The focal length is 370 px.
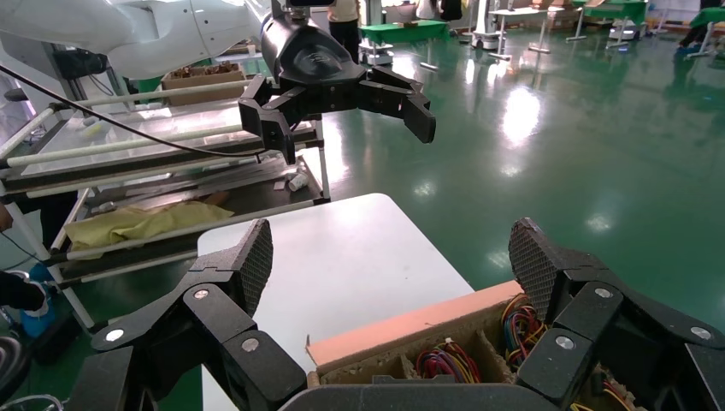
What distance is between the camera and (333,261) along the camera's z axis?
2.981 ft

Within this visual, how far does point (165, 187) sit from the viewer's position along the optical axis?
177.8 cm

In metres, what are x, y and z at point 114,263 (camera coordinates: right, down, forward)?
(-0.916, 0.196, 1.350)

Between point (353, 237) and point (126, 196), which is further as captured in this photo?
point (126, 196)

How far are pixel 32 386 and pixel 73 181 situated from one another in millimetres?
848

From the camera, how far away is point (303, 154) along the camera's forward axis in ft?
6.58

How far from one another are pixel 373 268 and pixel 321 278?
125mm

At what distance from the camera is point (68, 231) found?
132.6cm

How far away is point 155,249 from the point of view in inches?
55.28

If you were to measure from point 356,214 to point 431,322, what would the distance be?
65.9cm

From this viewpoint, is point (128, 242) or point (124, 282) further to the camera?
point (124, 282)

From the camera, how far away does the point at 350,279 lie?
0.85m

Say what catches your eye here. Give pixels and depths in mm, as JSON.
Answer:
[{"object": "divided cardboard box", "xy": [410, 330], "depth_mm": 420}, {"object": "white table", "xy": [342, 247], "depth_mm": 949}]

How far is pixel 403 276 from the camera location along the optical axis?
0.86 m

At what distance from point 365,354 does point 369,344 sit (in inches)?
0.55

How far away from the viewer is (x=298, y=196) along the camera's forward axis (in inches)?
67.76

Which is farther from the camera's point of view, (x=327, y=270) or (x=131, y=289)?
(x=131, y=289)

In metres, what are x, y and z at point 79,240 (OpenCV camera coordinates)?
(-1.016, 0.109, 1.316)
